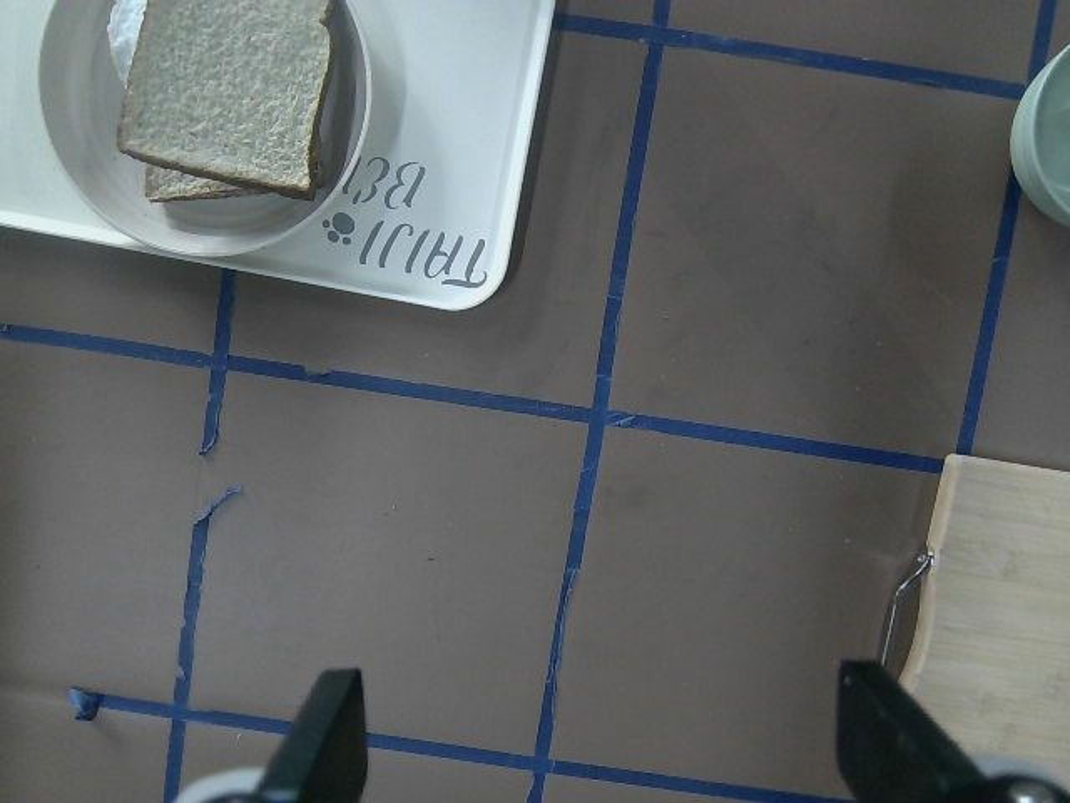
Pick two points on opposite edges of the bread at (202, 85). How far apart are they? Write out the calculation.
Real size ≈ 10.4 cm
Edges: (130, 77), (321, 99)
Size in the image = sqrt((321 - 130)^2 + (99 - 77)^2) = 192 px
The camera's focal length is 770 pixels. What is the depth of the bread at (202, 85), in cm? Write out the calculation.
Depth = focal length * real size / size in the image = 770 * 10.4 / 192 = 41.7 cm
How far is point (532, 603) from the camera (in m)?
0.510
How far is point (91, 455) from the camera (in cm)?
49.8
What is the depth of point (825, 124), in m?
0.480
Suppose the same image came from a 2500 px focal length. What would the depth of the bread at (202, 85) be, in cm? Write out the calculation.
Depth = focal length * real size / size in the image = 2500 * 10.4 / 192 = 135.4 cm
